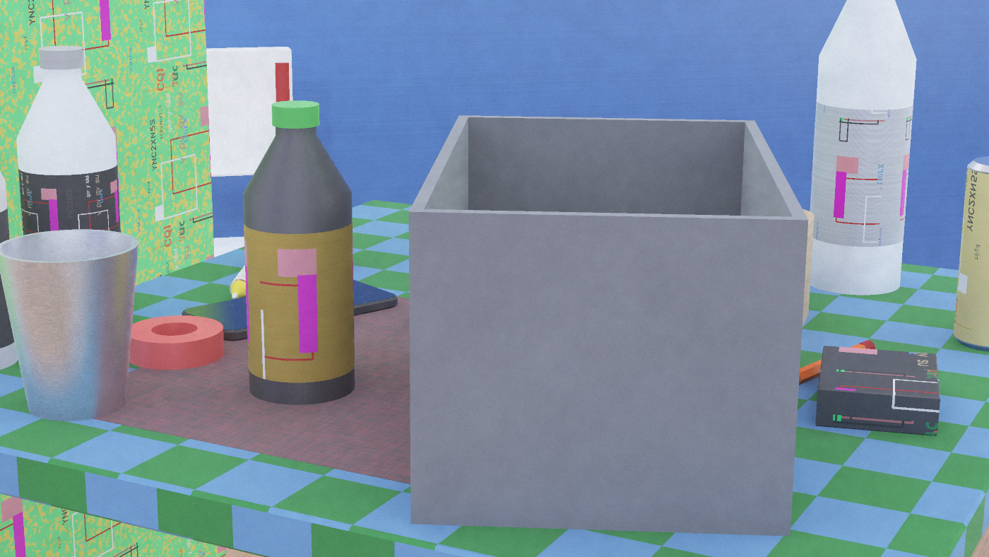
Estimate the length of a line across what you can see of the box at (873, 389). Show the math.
Physical size: about 7.3 cm
Endpoints: (818, 385), (939, 395)
Apparent size = sqrt((939 - 818)^2 + (395 - 385)^2) = 121 px
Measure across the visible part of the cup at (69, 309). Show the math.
Physical size: about 12.8 cm
Endpoints: (69, 230), (69, 420)
Apparent size = 420 - 230 = 190 px
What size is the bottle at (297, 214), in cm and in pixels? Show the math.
Physical size: about 19.4 cm
Endpoints: (294, 100), (302, 404)
Apparent size = sqrt((302 - 294)^2 + (404 - 100)^2) = 304 px
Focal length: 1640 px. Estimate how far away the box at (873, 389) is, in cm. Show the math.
Depth = focal length * physical size / apparent size = 1640 * 7.3 / 121 = 98.9 cm
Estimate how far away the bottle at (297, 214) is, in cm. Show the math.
Depth = focal length * physical size / apparent size = 1640 * 19.4 / 304 = 104.7 cm
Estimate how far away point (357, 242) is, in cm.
147.7
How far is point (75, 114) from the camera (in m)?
1.144
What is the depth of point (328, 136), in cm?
373.4
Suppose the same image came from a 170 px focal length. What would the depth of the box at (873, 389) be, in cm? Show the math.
Depth = focal length * physical size / apparent size = 170 * 7.3 / 121 = 10.3 cm
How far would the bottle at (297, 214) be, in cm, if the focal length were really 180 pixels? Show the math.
Depth = focal length * physical size / apparent size = 180 * 19.4 / 304 = 11.5 cm
